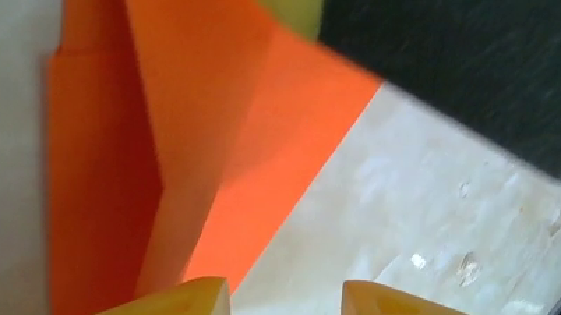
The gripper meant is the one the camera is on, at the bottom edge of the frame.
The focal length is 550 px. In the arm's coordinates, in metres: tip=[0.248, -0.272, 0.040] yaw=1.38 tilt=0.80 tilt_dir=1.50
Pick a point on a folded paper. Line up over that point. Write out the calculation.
Folded paper: pixel (126, 130)
Where the gripper would land: (194, 241)
Error right in the picture ≈ -0.012 m
Error up in the picture ≈ 0.028 m
Picture right, in the arm's axes = (cos(yaw), sin(yaw)) = (cos(1.38), sin(1.38)) = (0.190, 0.982)
Picture up, in the arm's axes = (-sin(yaw), cos(yaw)) = (-0.982, 0.190)
Move = error right · picture right + error up · picture up = -0.012 · (0.190, 0.982) + 0.028 · (-0.982, 0.190) = (-0.030, -0.006) m
Target = tip + move = (0.248, -0.272) + (-0.030, -0.006) = (0.218, -0.278) m
Length of the move = √((-0.030)² + (-0.006)²) = 0.031 m
Already lined up (within 0.02 m)? 0.031 ≥ 0.02, so no
